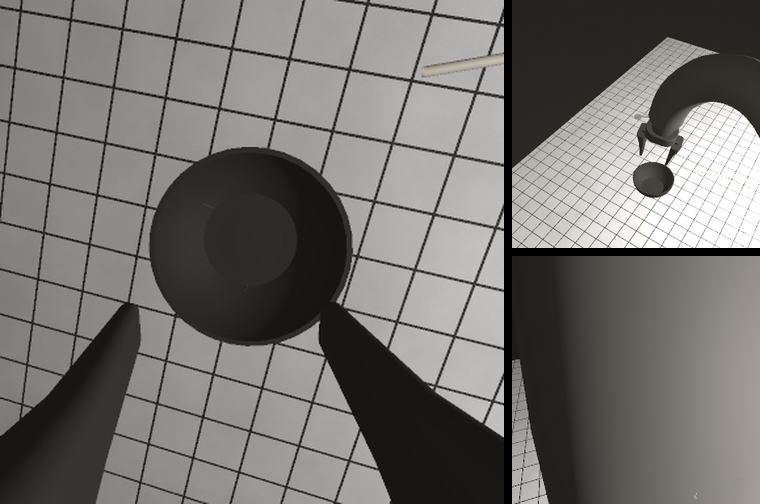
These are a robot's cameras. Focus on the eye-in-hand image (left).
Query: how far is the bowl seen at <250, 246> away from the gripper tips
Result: My estimate: 13 centimetres.
